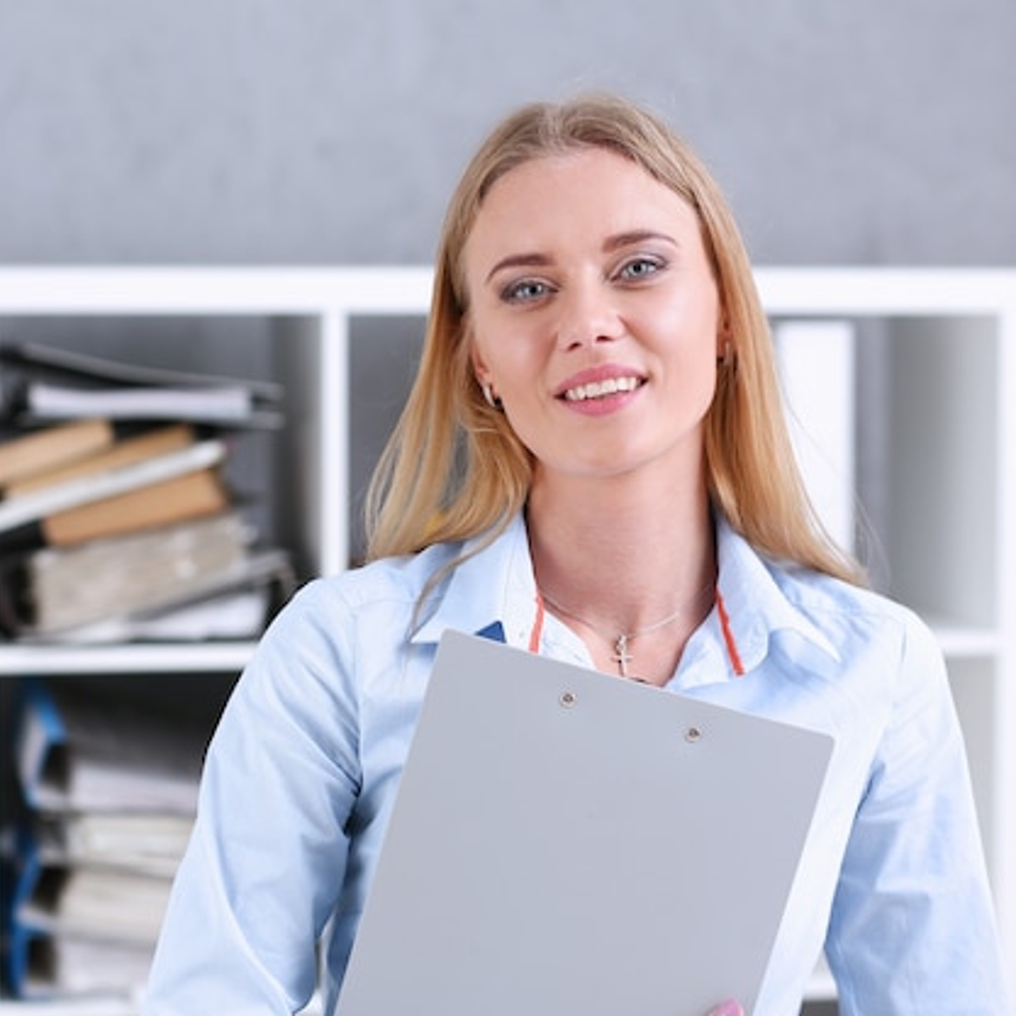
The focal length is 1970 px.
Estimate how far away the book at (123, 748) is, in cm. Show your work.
Edges: (15, 742), (200, 776)
Actual span ≈ 20.9 cm
Span in pixels = √((200 − 15)² + (776 − 742)²) = 188 px
Depth = focal length × actual span / span in pixels = 1970 × 20.9 / 188 = 219.0 cm
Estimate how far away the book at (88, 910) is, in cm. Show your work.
Edges: (31, 891), (165, 913)
Actual span ≈ 15.1 cm
Span in pixels = √((165 − 31)² + (913 − 891)²) = 136 px
Depth = focal length × actual span / span in pixels = 1970 × 15.1 / 136 = 218.7 cm
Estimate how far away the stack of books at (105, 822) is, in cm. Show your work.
Edges: (111, 695), (57, 998)
Actual span ≈ 34.0 cm
Span in pixels = √((111 − 57)² + (998 − 695)²) = 308 px
Depth = focal length × actual span / span in pixels = 1970 × 34.0 / 308 = 217.5 cm
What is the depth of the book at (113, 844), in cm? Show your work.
Edges: (34, 834), (189, 840)
Actual span ≈ 17.1 cm
Span in pixels = √((189 − 34)² + (840 − 834)²) = 155 px
Depth = focal length × actual span / span in pixels = 1970 × 17.1 / 155 = 217.3 cm
